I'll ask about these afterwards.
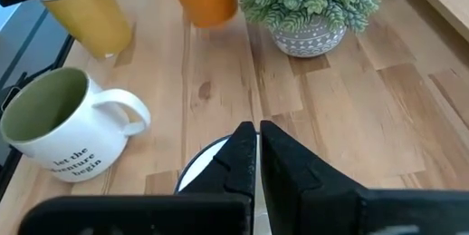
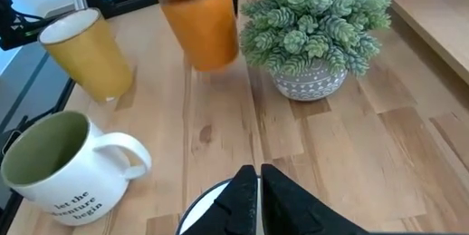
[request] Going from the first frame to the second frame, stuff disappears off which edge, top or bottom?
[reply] bottom
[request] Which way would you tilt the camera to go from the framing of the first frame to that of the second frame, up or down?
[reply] up
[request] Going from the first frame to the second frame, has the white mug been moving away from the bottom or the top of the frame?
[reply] the top
